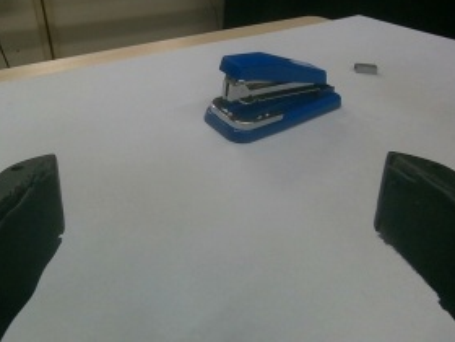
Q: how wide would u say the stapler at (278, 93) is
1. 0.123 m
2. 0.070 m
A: 2
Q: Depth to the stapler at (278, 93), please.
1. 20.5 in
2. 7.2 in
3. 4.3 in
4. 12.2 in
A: 4
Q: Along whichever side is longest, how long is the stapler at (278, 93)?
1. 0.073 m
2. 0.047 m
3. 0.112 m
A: 3
